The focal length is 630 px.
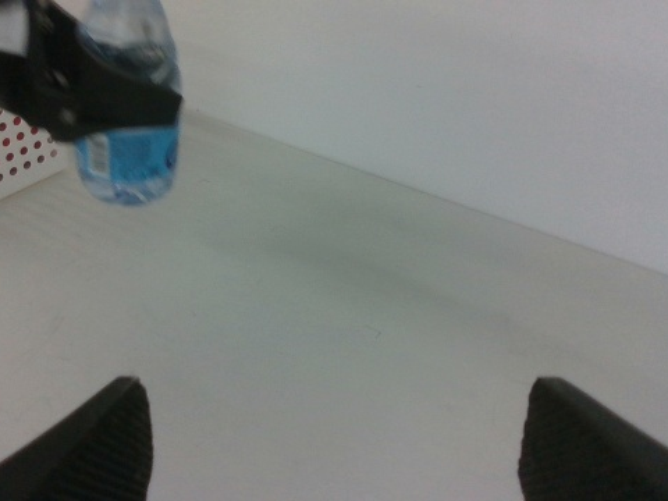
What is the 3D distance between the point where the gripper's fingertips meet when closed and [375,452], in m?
0.315

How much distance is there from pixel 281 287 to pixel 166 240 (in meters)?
0.129

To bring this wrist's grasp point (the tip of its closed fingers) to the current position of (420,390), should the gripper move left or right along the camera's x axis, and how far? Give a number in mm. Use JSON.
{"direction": "right", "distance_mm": 61}

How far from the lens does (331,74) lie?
2.243ft

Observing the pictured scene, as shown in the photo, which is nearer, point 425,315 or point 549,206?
point 425,315

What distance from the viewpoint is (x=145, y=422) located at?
0.114 m

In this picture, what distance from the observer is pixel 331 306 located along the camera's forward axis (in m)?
0.527

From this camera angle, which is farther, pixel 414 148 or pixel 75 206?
pixel 414 148

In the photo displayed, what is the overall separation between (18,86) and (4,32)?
0.027 meters

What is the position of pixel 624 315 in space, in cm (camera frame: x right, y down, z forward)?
(24.1, 5.4, 53.8)

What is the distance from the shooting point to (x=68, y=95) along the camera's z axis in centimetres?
30.9

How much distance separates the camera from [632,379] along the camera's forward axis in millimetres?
480

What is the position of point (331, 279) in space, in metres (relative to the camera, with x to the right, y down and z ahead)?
(-0.002, 0.025, 0.557)

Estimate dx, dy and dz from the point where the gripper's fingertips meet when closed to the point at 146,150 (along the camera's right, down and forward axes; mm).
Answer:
(-106, -87, 230)

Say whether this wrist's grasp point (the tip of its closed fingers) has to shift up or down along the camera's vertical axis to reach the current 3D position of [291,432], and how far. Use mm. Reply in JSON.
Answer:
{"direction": "down", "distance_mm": 91}

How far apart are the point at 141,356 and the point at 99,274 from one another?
112 millimetres

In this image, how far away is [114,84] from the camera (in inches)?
12.47

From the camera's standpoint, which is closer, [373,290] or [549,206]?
[373,290]

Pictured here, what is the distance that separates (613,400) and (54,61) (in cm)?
42.4

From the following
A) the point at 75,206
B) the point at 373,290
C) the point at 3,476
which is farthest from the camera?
the point at 75,206

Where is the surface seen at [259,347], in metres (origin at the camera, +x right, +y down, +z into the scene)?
(-0.058, 0.075, 0.486)

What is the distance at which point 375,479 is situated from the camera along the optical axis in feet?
1.310

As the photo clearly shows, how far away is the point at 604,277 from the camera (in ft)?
1.898

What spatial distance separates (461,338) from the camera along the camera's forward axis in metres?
0.505

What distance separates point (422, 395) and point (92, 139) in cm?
28.1

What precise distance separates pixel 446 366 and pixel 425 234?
0.172 meters

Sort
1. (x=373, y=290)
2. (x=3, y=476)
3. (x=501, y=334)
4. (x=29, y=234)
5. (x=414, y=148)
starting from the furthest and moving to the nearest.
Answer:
(x=414, y=148) > (x=29, y=234) > (x=373, y=290) > (x=501, y=334) > (x=3, y=476)
